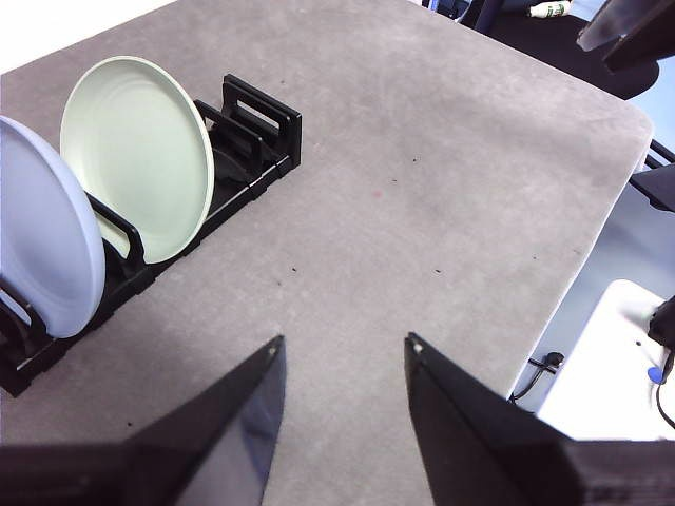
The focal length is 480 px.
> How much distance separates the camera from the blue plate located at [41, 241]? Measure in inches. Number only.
17.1
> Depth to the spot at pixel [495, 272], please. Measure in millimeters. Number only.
560
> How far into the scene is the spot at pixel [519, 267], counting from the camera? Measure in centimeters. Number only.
56.8
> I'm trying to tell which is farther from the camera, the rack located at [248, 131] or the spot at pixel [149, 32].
spot at pixel [149, 32]
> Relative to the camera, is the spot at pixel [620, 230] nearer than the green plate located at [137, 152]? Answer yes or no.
No
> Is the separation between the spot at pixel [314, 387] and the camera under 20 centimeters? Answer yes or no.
No
